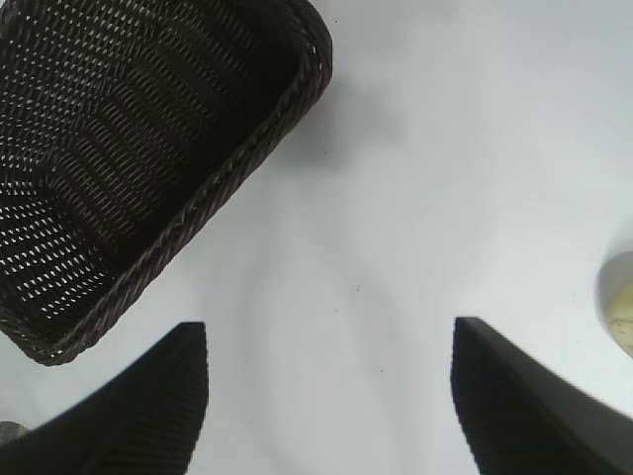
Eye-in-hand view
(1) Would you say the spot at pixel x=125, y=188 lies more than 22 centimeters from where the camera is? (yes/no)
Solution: Yes.
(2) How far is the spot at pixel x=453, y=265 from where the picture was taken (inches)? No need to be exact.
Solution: About 13 inches.
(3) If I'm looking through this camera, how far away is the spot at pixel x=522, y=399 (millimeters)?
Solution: About 82 millimeters.
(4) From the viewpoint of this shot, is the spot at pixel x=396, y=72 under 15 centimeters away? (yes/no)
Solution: No.
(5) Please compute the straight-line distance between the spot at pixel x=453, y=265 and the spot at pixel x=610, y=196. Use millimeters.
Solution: About 104 millimeters.
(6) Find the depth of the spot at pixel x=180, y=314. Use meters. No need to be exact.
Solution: About 0.40 meters.
